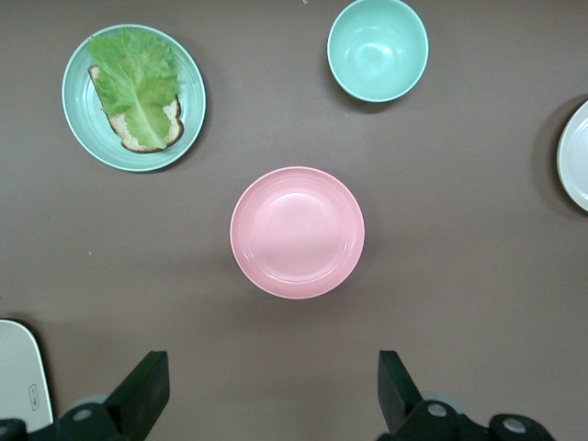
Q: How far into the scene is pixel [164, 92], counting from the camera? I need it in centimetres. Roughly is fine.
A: ~51 centimetres.
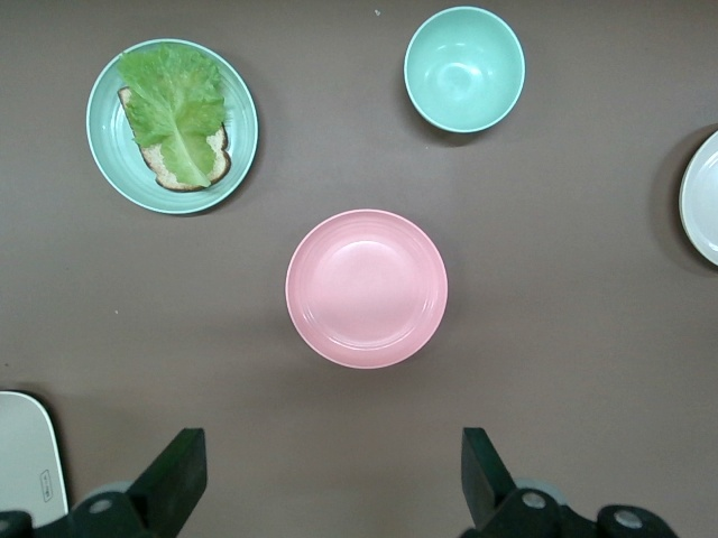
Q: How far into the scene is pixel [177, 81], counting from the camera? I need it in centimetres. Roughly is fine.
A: ~50 centimetres.
